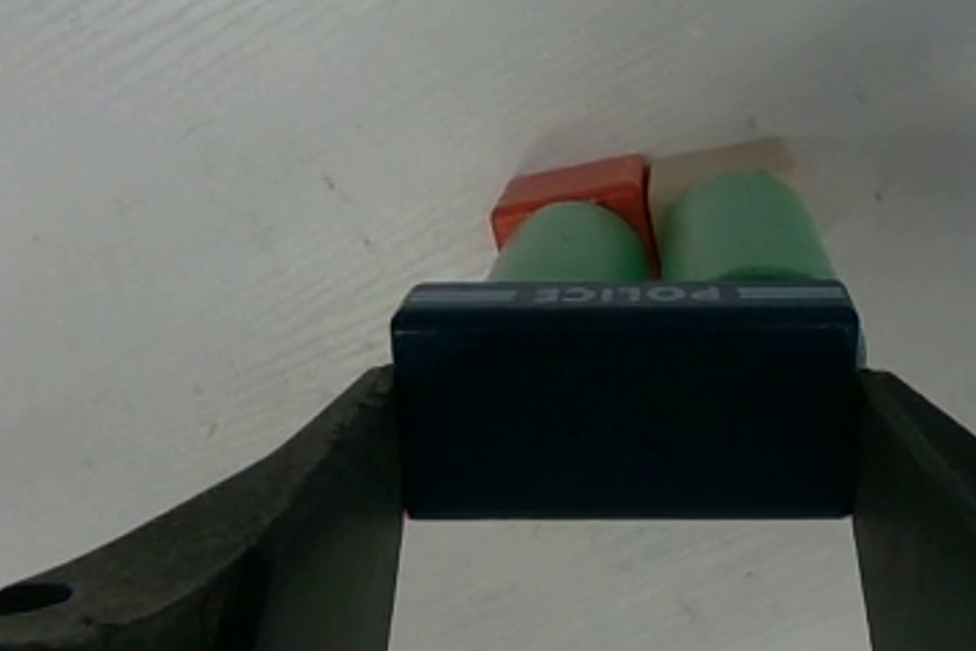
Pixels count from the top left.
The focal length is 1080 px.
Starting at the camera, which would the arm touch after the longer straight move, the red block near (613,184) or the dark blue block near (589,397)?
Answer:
the red block
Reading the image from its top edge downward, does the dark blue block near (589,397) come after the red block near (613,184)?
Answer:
yes
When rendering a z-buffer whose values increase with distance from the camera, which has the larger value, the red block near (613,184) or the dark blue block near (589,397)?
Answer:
the red block
